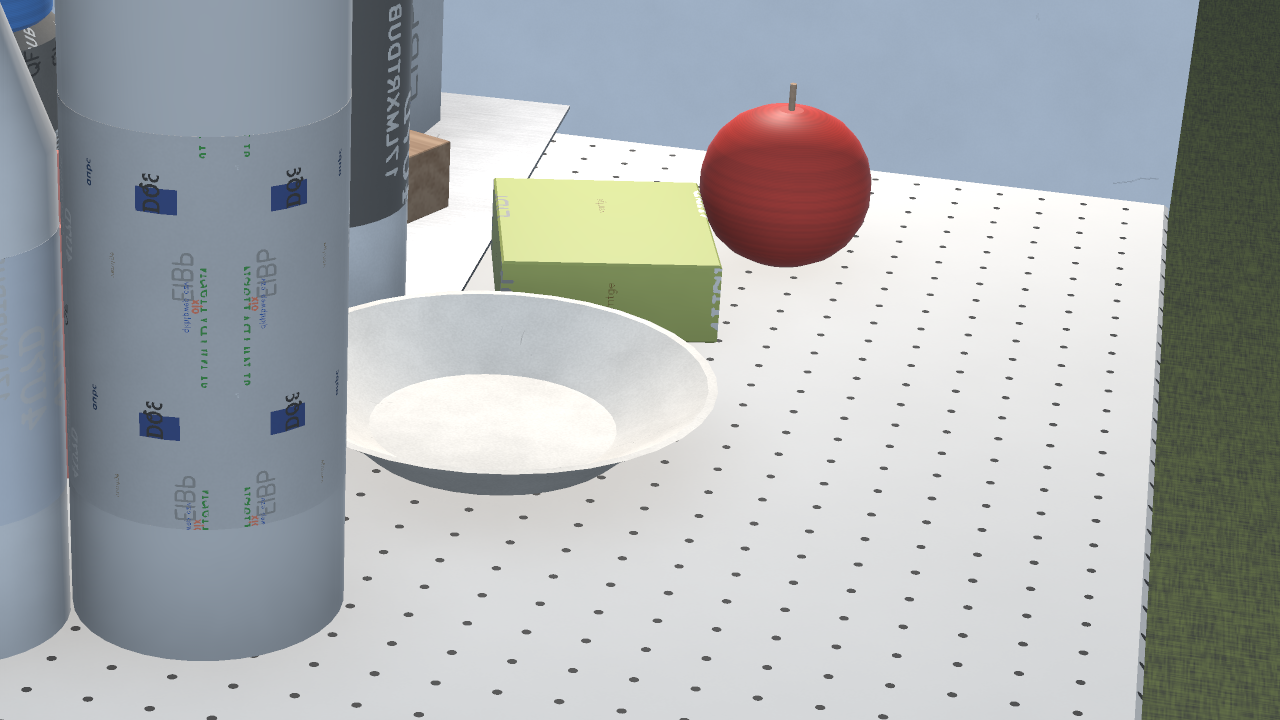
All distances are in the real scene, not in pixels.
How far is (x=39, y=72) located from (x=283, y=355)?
0.24 m

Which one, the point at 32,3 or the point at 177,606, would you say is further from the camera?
the point at 32,3

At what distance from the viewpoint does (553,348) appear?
3.007ft

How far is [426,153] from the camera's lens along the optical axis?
1.04 metres

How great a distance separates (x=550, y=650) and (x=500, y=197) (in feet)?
0.92

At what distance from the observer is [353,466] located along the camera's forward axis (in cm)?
85.5

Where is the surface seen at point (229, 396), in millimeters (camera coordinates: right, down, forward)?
(-107, 9, 710)

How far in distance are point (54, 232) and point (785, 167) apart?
1.160 feet

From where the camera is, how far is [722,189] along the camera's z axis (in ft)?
3.30

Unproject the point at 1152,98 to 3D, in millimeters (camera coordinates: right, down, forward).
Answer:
(269, -137, 1433)

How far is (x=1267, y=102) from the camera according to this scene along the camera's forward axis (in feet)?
12.87

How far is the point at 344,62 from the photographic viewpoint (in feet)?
2.31

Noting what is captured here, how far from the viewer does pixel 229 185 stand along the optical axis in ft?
2.25

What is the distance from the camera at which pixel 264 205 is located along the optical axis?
27.27 inches

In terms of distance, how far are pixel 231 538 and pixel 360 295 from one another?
225 millimetres

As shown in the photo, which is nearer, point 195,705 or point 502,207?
point 195,705

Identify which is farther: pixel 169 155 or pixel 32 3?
pixel 32 3
